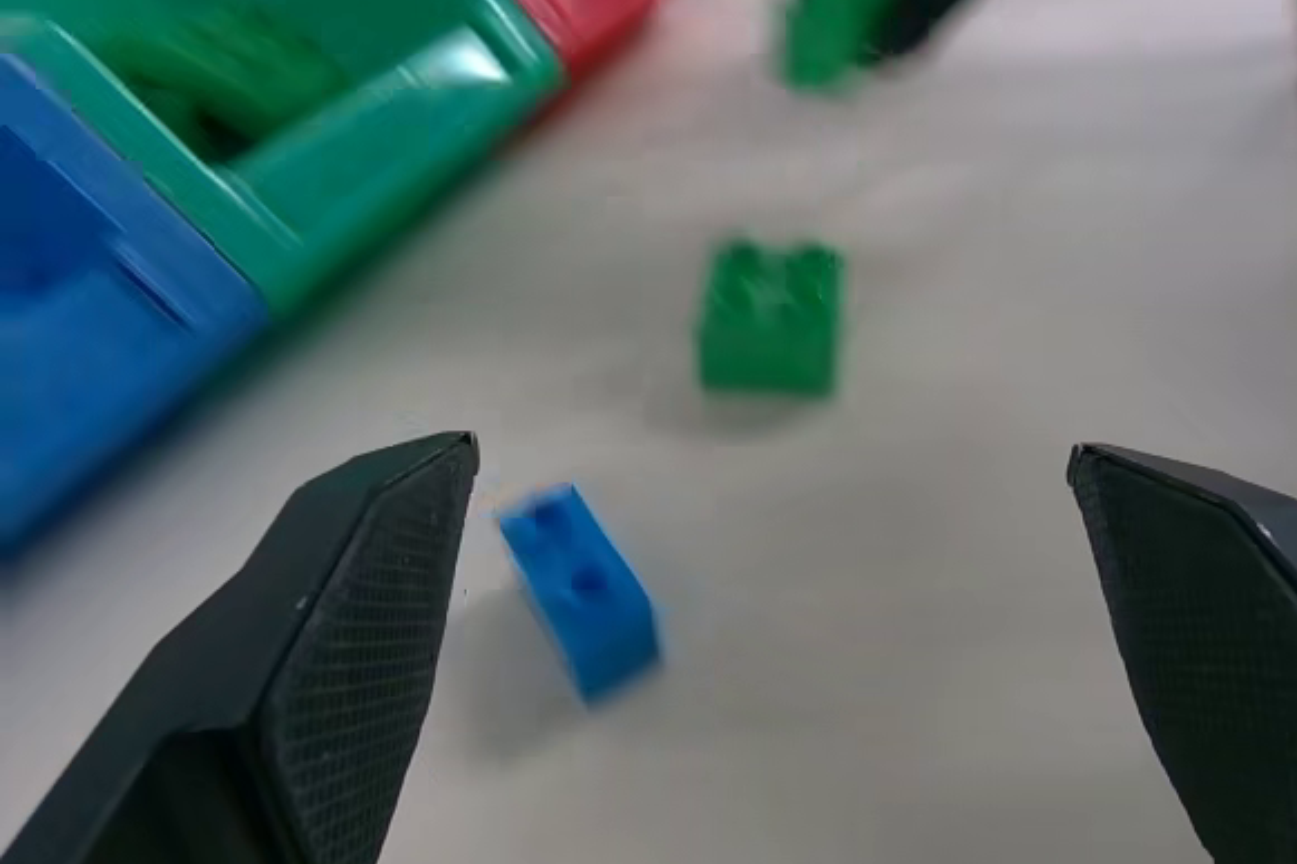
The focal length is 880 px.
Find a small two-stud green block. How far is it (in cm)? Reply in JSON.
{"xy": [771, 300], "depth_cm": 20.1}
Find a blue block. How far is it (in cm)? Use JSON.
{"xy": [588, 594], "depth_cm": 14.7}
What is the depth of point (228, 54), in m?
0.270
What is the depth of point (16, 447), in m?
0.159
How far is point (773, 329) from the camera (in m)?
0.195
